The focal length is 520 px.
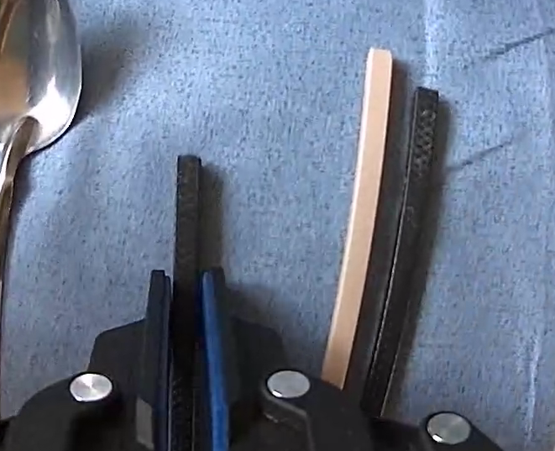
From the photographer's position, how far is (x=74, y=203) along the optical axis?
0.138 meters

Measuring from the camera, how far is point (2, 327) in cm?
13.1

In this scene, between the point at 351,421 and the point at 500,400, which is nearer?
the point at 351,421

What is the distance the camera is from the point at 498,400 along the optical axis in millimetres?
129

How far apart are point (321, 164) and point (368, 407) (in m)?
0.066

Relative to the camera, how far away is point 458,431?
7.5 cm

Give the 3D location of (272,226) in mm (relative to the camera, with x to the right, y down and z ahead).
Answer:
(-1, 0, 138)

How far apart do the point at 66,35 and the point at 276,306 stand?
0.095m

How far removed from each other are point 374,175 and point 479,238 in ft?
0.116

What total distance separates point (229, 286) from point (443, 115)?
0.253ft

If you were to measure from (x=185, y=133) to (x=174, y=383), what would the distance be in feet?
0.224

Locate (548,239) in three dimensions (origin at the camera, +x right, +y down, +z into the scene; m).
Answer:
(0.080, 0.006, 0.138)

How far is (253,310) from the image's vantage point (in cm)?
13.4

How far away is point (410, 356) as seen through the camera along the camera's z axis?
131 mm

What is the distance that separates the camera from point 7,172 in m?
0.136

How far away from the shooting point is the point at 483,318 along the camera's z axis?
0.133 m

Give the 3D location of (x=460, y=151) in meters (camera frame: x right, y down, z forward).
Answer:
(0.053, -0.019, 0.140)

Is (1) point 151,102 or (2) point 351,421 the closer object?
(2) point 351,421

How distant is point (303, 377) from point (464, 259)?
69 mm

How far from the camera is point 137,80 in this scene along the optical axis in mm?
145
